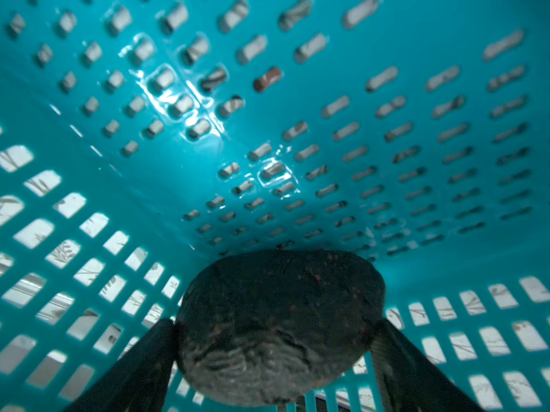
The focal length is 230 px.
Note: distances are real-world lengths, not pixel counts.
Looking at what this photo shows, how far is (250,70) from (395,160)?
62 millimetres

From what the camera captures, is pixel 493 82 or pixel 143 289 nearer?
pixel 493 82

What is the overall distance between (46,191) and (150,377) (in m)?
0.076

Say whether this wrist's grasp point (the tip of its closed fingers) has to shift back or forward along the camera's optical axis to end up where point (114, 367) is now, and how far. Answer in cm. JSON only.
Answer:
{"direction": "back", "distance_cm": 3.0}

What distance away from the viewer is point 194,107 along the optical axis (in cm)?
8.3

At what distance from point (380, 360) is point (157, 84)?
0.116m

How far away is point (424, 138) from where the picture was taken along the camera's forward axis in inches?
3.27

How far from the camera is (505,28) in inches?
2.53

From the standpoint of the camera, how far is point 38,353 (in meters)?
0.081

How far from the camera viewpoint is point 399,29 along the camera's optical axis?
6.6 cm

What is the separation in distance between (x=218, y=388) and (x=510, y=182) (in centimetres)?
12.8

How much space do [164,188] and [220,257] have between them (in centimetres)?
4.5

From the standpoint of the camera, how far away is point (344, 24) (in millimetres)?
66

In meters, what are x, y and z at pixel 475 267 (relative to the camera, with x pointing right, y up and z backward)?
(0.097, -0.028, -0.113)

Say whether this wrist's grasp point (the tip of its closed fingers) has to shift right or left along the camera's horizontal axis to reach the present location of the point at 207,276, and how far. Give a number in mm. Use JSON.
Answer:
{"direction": "left", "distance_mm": 29}

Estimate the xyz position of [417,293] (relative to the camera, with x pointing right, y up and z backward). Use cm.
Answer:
(7.4, -4.2, -12.1)

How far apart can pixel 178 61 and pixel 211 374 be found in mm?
97

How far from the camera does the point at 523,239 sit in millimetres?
103

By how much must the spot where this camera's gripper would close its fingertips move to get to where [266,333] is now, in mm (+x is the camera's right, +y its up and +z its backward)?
(-3, 9, 17)

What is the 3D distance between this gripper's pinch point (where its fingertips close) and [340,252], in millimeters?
44

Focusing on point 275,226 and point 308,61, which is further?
point 275,226

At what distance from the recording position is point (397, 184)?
0.094 metres

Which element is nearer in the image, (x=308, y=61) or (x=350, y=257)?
(x=308, y=61)

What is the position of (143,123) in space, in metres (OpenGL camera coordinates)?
(-0.051, 0.030, -0.088)

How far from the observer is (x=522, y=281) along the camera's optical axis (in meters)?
0.104
